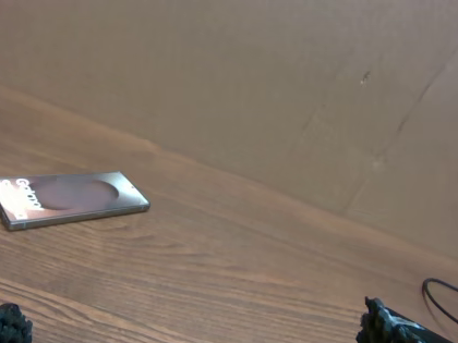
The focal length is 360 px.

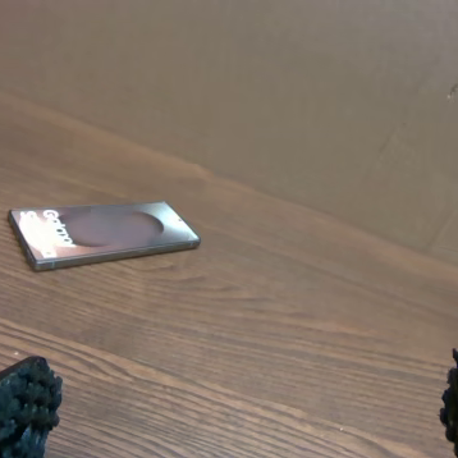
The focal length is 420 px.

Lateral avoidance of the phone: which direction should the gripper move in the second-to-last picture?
right

